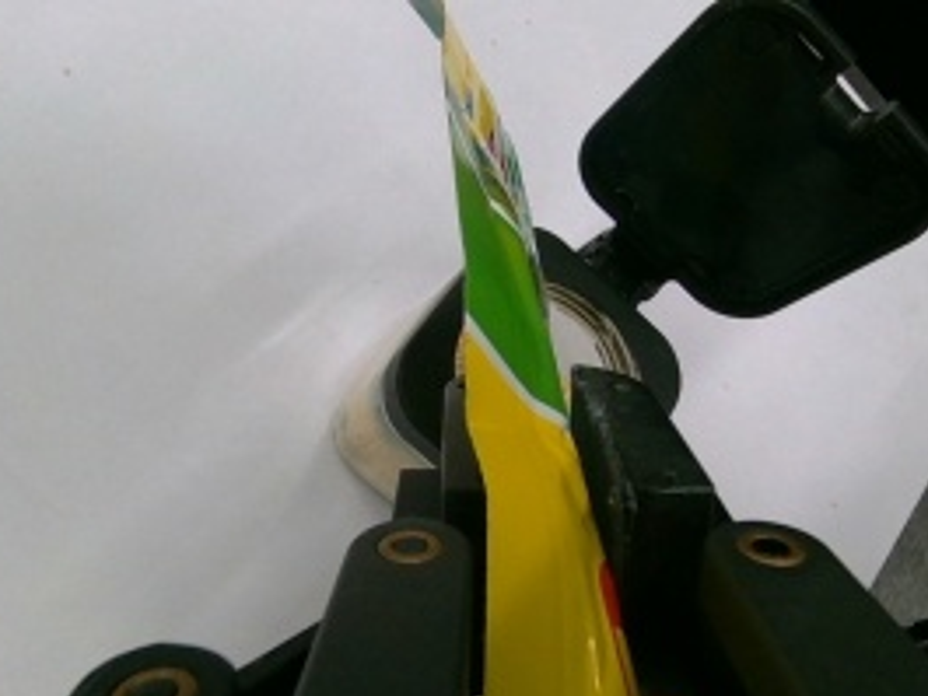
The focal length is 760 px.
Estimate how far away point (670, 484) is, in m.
0.081
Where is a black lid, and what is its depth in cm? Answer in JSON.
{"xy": [761, 183], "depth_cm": 19.0}
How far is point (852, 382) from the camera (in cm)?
36.8
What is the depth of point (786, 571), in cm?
7.2
